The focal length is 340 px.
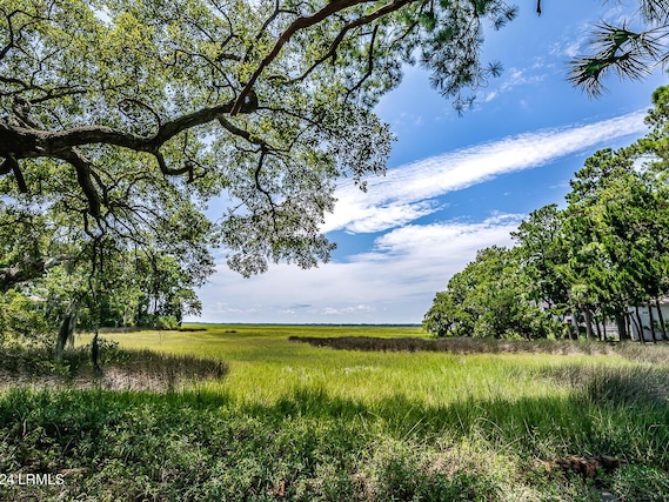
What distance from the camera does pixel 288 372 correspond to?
10358mm

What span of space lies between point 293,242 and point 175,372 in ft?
17.1

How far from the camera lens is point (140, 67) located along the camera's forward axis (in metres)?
6.68

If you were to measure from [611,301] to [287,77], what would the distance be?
23833mm

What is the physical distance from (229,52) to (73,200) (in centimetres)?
572

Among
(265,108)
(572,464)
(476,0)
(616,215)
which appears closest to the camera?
(572,464)

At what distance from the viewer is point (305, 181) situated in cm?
909

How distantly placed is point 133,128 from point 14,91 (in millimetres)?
2675

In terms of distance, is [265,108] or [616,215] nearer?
[265,108]

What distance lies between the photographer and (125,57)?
6.34 meters

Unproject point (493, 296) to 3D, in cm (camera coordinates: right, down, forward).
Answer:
(1329, 383, 2764)

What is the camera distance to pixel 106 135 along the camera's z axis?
17.4 feet

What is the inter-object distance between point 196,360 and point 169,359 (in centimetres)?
95

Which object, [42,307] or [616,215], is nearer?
[42,307]

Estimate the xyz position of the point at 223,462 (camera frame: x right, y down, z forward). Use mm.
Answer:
(-1051, 2026, 3268)

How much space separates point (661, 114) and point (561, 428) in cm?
1950

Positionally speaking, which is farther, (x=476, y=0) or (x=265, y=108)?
(x=265, y=108)

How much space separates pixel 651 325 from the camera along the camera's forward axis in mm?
21822

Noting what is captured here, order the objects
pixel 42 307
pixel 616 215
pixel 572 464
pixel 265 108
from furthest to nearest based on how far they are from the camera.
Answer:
pixel 616 215 → pixel 42 307 → pixel 265 108 → pixel 572 464

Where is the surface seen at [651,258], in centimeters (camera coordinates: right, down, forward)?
(1781, 39, 1821)

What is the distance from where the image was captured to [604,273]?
1985cm

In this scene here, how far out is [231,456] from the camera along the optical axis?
3.37 m

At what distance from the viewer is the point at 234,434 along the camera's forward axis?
4.00m
